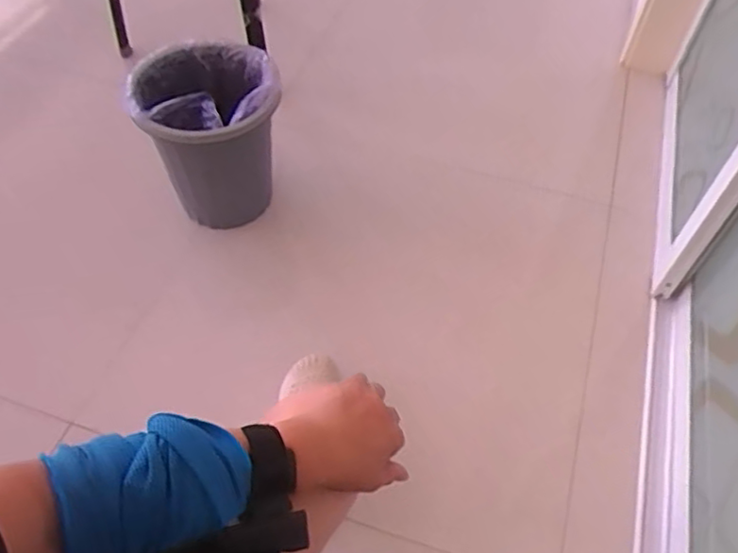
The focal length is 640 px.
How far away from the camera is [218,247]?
1.297m

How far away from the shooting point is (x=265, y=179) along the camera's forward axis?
121.0 centimetres

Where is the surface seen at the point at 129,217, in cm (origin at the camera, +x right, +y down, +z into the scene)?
(-47.1, -11.6, 125.3)

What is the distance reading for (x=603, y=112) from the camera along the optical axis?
178.5cm

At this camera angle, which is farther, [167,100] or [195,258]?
[195,258]

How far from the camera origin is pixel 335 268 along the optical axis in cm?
129.4

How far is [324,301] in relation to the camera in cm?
128.8

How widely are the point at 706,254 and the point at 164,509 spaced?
0.991 metres

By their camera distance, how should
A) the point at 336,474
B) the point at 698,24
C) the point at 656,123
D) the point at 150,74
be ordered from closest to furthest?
the point at 336,474 < the point at 150,74 < the point at 698,24 < the point at 656,123

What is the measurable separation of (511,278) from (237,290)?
0.590m

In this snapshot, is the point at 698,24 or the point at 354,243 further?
the point at 698,24

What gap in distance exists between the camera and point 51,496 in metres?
0.407

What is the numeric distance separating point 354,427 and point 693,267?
83.1cm

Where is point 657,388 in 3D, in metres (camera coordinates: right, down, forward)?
(0.494, 0.192, 1.091)

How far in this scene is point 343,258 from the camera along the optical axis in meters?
1.294

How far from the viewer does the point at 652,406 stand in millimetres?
1074

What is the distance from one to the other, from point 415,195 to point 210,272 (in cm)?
70.7

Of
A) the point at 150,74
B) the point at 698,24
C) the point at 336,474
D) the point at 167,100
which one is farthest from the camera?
the point at 698,24

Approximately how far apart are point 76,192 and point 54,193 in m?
0.042

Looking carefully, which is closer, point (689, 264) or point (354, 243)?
point (689, 264)

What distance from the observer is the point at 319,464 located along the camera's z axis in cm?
52.6

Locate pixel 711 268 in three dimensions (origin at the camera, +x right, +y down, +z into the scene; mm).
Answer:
(595, -14, 1106)

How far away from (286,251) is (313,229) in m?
0.072
